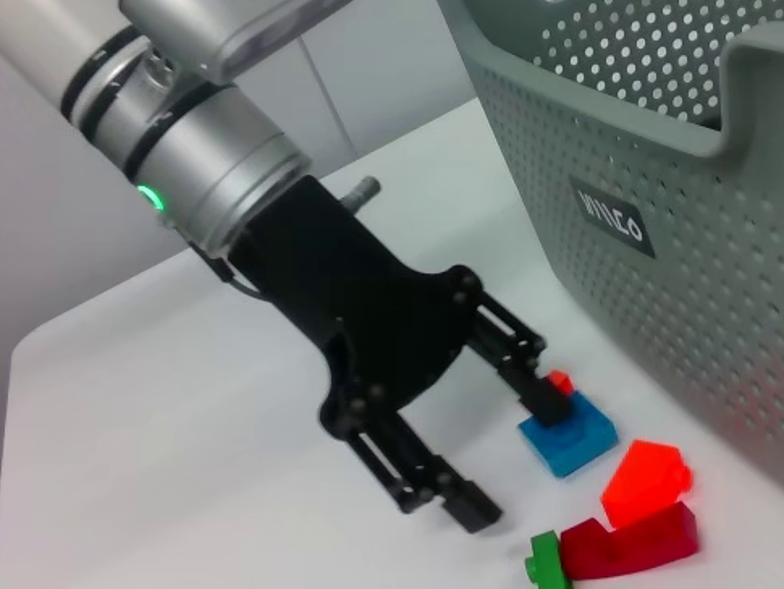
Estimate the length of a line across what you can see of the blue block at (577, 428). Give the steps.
Physical size ≈ 3.0 cm
Edge pixels: (537, 453), (602, 414)
Size in pixels = √((602 - 537)² + (453 - 414)²) = 76 px
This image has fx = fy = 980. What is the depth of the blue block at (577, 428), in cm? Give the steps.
Depth = focal length · physical size / size in pixels = 980 · 3.0 / 76 = 38.7 cm
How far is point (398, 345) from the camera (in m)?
0.36
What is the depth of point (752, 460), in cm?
34.6
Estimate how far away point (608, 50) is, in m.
0.51
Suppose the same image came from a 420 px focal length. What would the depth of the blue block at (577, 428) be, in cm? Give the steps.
Depth = focal length · physical size / size in pixels = 420 · 3.0 / 76 = 16.6 cm
